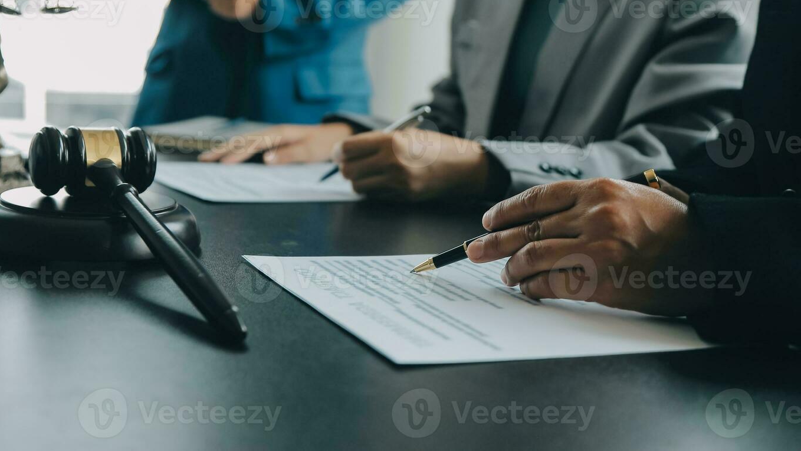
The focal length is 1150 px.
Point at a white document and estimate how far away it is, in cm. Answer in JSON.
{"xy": [463, 311], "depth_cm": 55.7}
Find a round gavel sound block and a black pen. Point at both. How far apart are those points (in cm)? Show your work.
Round gavel sound block: at (79, 202), depth: about 63.3 cm
Black pen: at (394, 128), depth: about 98.8 cm
Offset in the image plane: about 19.8 cm
Depth offset = 98.8 - 63.3 = 35.5 cm
Straight-line distance = sqrt(offset in the image plane^2 + depth offset^2) = sqrt(19.8^2 + 35.5^2) = 40.6 cm
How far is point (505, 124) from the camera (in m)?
1.25
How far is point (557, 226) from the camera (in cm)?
60.1
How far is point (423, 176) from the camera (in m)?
0.89
